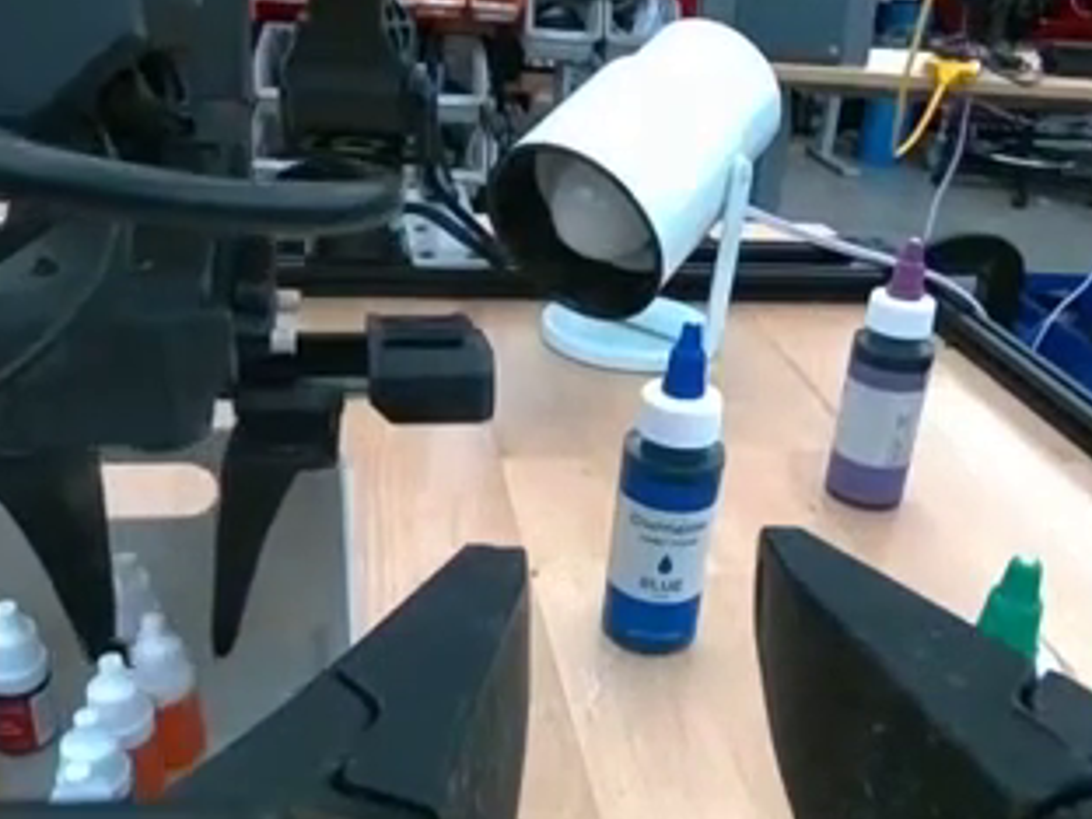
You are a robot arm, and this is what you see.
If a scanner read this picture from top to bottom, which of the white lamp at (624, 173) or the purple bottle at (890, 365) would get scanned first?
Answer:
The white lamp
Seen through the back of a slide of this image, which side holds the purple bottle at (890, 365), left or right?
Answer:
Left
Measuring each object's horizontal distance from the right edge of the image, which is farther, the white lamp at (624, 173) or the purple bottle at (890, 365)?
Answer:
The white lamp
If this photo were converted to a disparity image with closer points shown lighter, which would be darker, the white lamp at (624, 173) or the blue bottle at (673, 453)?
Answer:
The white lamp
